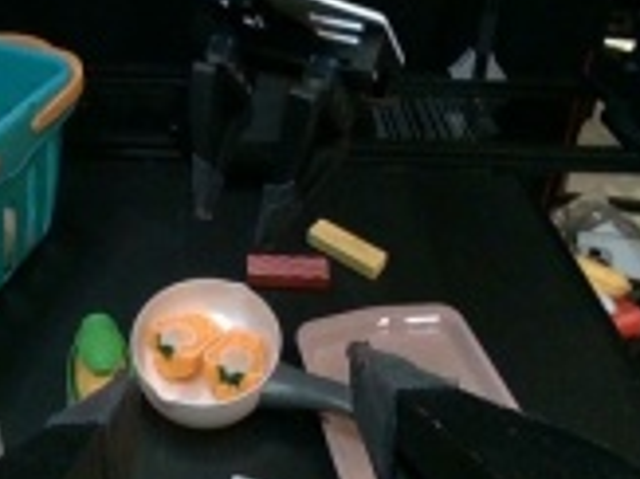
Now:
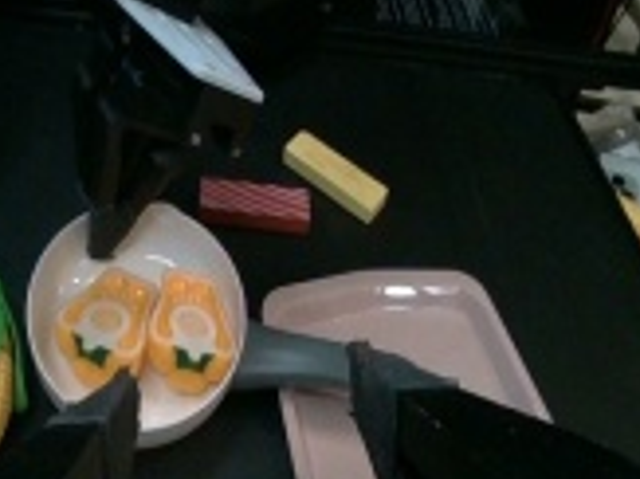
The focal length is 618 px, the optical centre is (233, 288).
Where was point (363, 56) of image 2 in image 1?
[365, 165]
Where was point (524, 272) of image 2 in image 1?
[493, 306]
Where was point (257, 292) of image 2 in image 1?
[290, 325]
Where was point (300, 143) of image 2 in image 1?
[319, 227]
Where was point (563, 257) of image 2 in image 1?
[524, 293]
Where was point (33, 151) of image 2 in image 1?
[123, 248]
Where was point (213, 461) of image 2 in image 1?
[267, 434]
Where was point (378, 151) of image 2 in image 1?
[379, 231]
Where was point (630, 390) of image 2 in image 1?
[574, 379]
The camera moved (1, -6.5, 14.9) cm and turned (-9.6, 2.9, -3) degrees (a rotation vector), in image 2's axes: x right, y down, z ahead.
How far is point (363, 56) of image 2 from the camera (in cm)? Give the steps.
In image 1: (365, 165)
Lens distortion: small, but non-square pixels can throw off triangulation
Depth ~ 57.7 cm
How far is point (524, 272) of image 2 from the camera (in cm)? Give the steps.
In image 1: (493, 306)
Lens distortion: small
Without the rotation = (493, 306) rotated by (9.6, -2.9, 3) degrees = (460, 215)
Shift in x = 460 - 524 = -64 px
Pixels from centre = 460 - 233 = 227 px
Depth = (focal length * move right - pixels from centre * move ahead) / shift = (618 * 1 - 227 * 14.9) / (-64) = (618 - 3382.3) / (-64) = -2764.3 / (-64) = 43.2 cm
